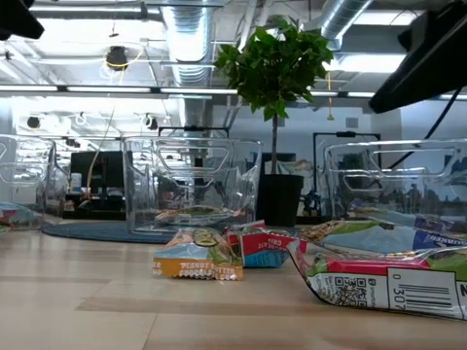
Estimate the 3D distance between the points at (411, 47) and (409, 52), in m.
0.005
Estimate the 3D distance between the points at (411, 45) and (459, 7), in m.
0.061
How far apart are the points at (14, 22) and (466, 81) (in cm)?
31.4
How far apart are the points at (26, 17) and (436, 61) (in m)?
0.288
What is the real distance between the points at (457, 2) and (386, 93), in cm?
7.8
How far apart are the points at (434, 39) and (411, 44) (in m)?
0.068
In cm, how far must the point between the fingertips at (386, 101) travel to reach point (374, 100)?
1.6
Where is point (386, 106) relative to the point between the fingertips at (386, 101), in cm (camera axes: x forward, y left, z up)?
1.5, -0.9, 0.0
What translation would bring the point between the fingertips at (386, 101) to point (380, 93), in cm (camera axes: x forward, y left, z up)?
1.5, -0.5, 0.9
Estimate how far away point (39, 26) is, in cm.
25.6
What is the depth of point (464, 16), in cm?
21.4
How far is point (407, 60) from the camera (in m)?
0.220
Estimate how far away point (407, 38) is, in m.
0.273
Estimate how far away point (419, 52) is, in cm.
21.4
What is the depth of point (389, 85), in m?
0.215
